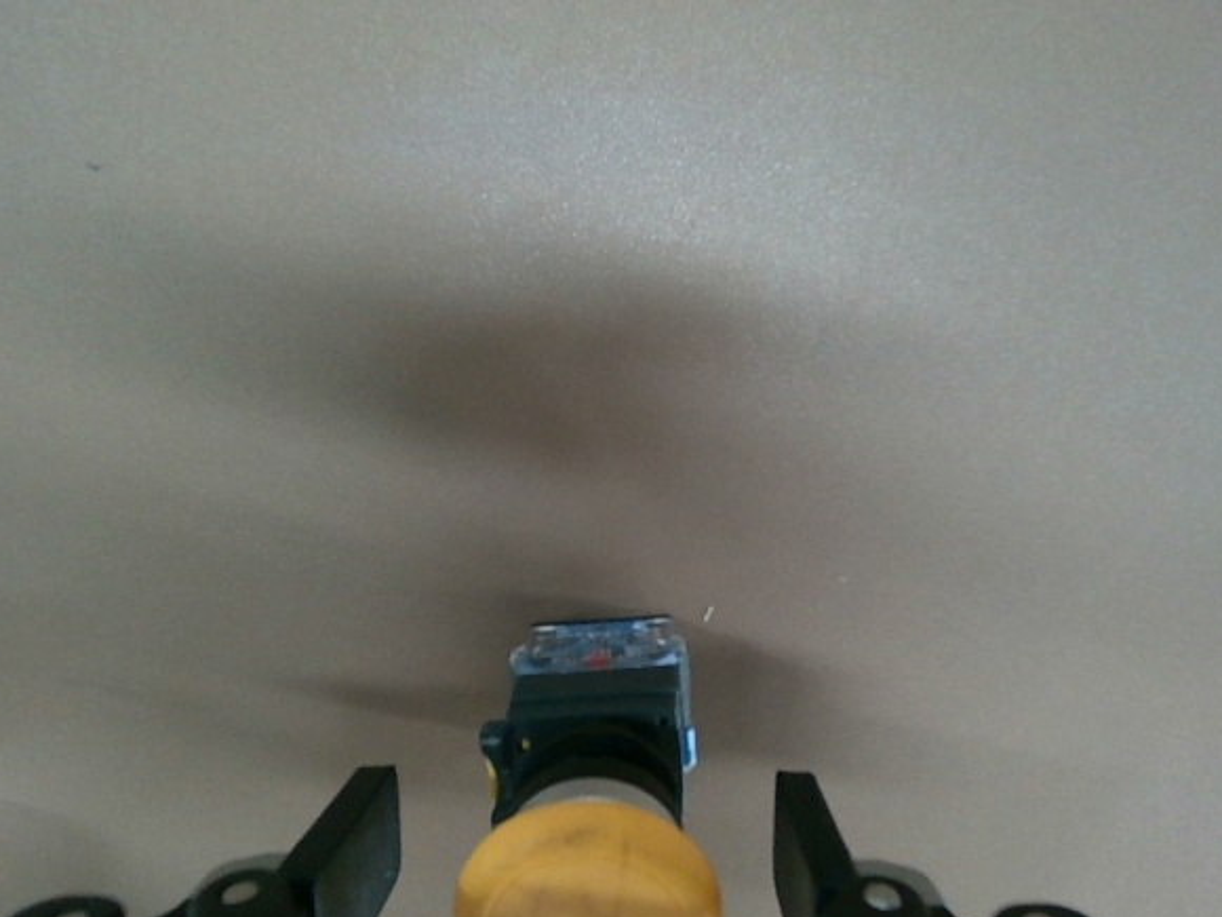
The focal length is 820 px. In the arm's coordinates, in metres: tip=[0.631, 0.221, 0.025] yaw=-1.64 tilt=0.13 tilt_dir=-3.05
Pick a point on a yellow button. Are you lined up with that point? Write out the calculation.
Yellow button: at (588, 909)
Where the gripper would land: (592, 806)
Offset right in the picture ≈ 0.001 m
Offset up in the picture ≈ 0.016 m (as if seen from straight overhead; perspective puts the point's pixel below the landing spot)
Picture right, in the arm's axes = (cos(yaw), sin(yaw)) = (cos(-1.64), sin(-1.64)) = (-0.069, -0.998)
Picture up, in the arm's axes = (-sin(yaw), cos(yaw)) = (0.998, -0.069)
Move = offset right × picture right + offset up × picture up = 0.001 × (-0.069, -0.998) + 0.016 × (0.998, -0.069) = (0.016, -0.002) m
New position = tip + move = (0.631, 0.221) + (0.016, -0.002) = (0.647, 0.219) m
Distance to move = √(0.016² + (-0.002)²) = 0.016 m
Lined up (within 0.02 m)? 0.016 < 0.02, so yes
